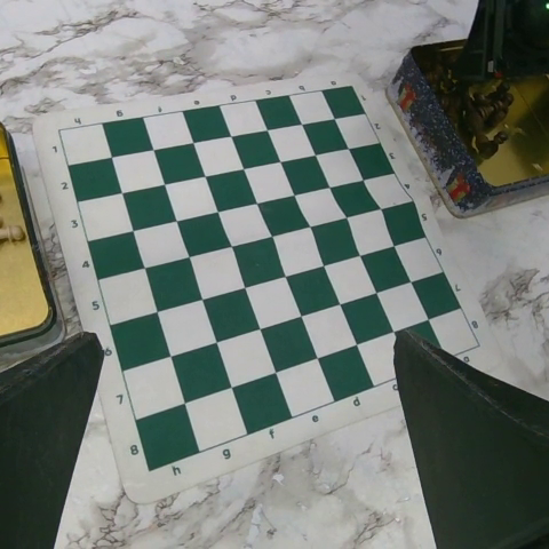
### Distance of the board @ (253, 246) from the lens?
I'd say 43 cm.

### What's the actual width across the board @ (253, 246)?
Something like 33 cm.

